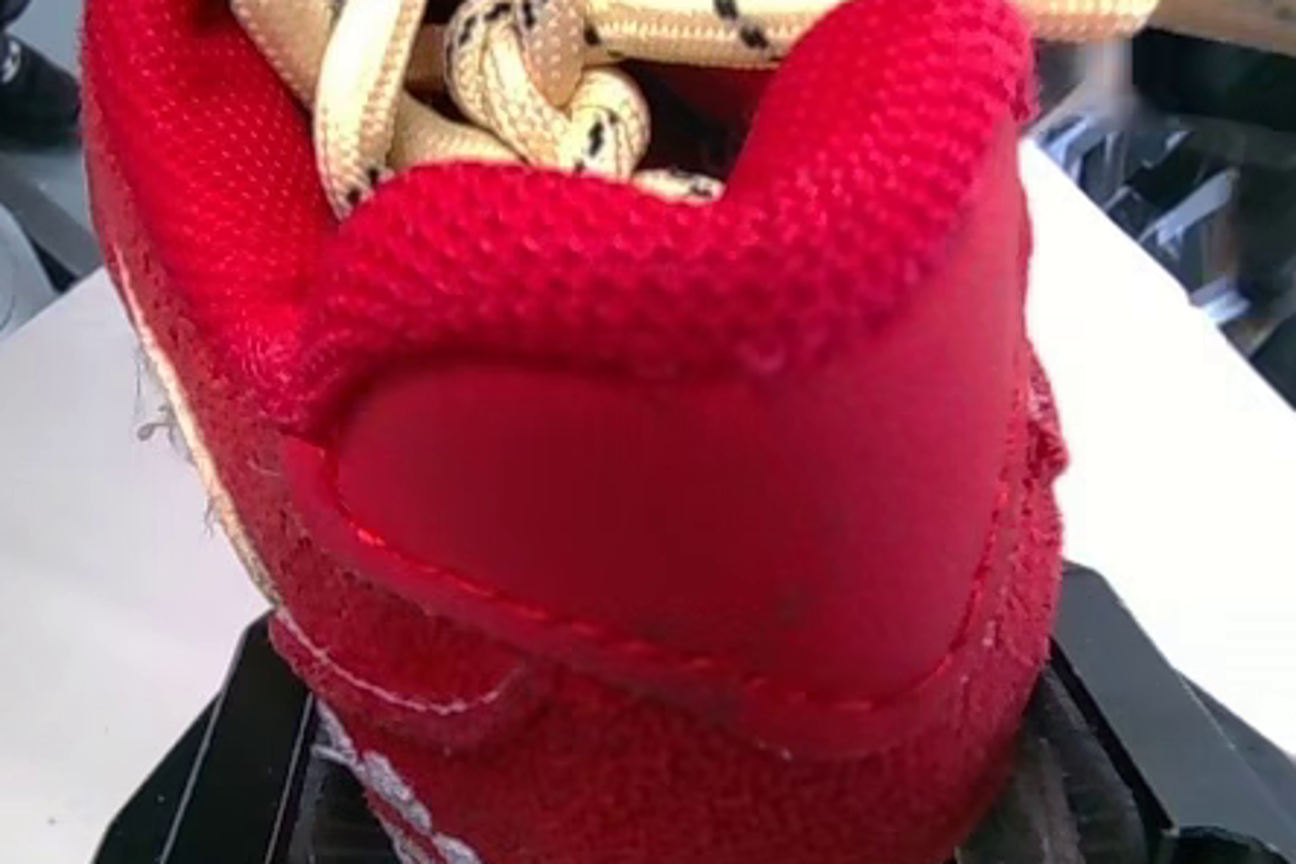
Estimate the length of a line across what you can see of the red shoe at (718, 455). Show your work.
Real size ≈ 5.1 cm
Edge pixels: (186, 430), (1058, 471)
Size in the image = √((1058 - 186)² + (471 - 430)²) = 873 px
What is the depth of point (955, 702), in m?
0.065
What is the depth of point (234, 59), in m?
0.061
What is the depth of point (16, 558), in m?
0.320
